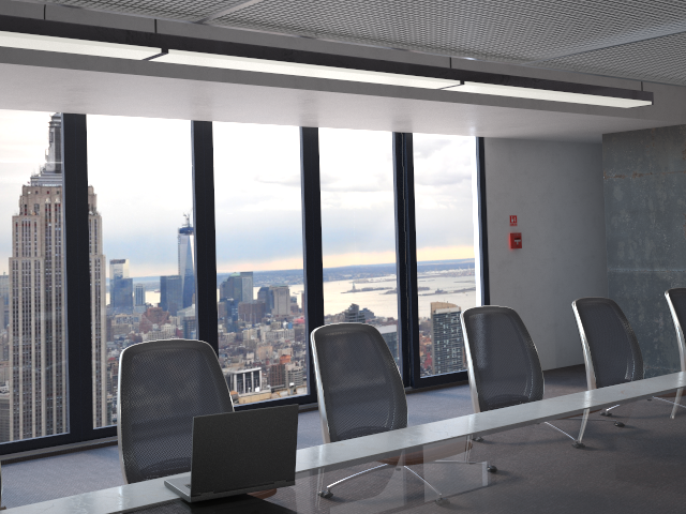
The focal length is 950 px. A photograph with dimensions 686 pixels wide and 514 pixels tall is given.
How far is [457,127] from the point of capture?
891 cm

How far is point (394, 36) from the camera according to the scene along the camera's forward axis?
3517 mm

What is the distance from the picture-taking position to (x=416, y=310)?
9.47 m

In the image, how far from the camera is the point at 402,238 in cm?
943

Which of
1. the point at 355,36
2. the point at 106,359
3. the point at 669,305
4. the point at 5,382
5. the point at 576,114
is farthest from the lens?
the point at 576,114

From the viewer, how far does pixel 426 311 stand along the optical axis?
31.4 feet

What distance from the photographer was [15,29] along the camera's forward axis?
3.91m

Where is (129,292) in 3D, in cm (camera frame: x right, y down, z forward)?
(-170, 29, 755)

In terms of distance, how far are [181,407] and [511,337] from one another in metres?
2.06

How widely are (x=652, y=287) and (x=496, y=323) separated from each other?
500 cm

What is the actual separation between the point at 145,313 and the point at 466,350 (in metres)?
3.48

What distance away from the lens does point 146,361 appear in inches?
151

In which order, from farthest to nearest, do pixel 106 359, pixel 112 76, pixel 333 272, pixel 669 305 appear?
pixel 333 272
pixel 106 359
pixel 669 305
pixel 112 76

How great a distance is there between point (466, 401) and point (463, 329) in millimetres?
4034

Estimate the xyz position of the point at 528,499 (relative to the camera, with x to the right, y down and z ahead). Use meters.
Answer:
(0.57, 0.75, 3.01)

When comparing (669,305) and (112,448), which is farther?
(112,448)

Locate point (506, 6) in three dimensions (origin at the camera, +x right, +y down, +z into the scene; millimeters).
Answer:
(537, -822, 3098)

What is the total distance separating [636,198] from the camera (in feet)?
31.8

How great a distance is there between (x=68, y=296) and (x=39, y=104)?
60.7 inches

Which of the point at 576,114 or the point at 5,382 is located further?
the point at 576,114

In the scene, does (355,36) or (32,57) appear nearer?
(355,36)

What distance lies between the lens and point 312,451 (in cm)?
370

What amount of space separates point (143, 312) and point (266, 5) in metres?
5.02
